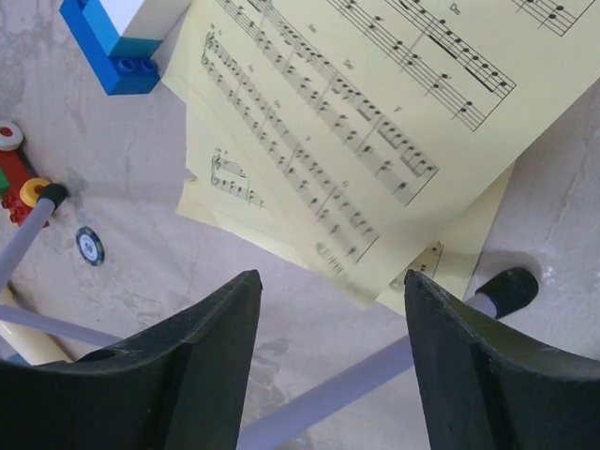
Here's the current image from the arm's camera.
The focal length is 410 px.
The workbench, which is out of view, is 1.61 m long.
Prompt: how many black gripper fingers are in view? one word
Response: Two

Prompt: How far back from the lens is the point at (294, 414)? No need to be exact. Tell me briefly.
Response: Estimated at 165 millimeters.

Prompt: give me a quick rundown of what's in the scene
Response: Several sheets of printed music lie overlapping on a pale grey surface, with toy bricks at the top left. A round disc and a colourful toy sit on the left, and pale purple-grey rods with dark tips cross the lower part. The gripper reaches in from the bottom edge.

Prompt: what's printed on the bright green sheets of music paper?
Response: The sheets are cream or pale yellow, not bright green, and they have music notation printed on them.

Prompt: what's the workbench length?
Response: The workbench is 1.61 m long.

